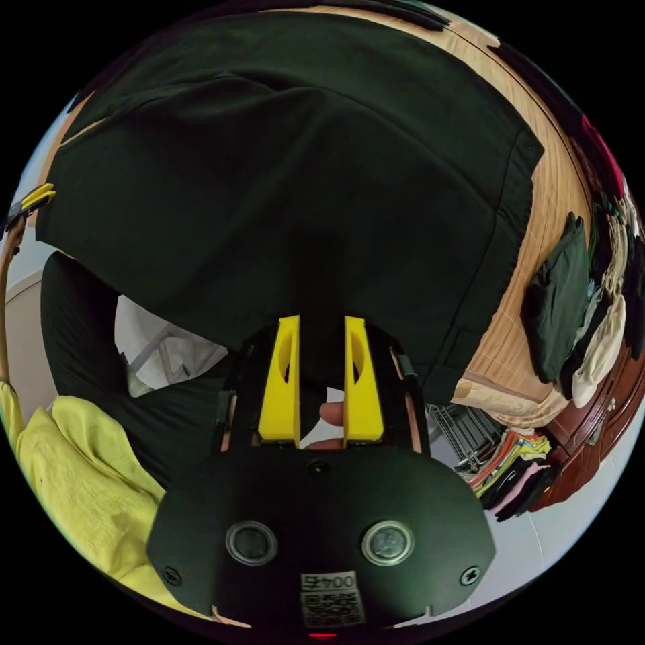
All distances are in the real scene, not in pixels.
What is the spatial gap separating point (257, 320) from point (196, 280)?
76 mm

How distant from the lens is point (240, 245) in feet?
0.493

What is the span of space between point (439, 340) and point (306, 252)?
0.638 feet

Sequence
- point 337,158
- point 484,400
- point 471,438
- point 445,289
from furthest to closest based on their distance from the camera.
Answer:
point 471,438 → point 484,400 → point 445,289 → point 337,158

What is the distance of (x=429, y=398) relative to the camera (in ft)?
0.806

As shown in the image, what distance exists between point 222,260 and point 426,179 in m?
0.208

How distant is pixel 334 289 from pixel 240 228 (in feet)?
0.339

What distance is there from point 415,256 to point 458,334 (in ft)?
0.418

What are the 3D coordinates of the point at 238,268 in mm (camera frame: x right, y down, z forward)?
(-79, -55, 160)

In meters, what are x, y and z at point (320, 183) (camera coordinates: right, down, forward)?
(-0.002, -0.121, 0.131)

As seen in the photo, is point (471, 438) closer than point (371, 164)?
No

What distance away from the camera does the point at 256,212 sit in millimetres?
137

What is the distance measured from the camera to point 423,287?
18.5 cm

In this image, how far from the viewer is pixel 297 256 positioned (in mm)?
160

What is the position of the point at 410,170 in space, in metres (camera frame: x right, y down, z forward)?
(0.079, -0.142, 0.124)

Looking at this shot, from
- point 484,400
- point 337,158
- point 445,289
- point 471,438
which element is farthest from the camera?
point 471,438

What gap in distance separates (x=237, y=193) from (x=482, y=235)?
0.853 feet

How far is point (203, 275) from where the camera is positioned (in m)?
0.158

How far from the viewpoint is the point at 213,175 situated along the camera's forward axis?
0.115 metres

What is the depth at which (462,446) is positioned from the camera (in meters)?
0.903

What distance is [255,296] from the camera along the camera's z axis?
0.565ft

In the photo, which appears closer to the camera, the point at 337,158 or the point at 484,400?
the point at 337,158
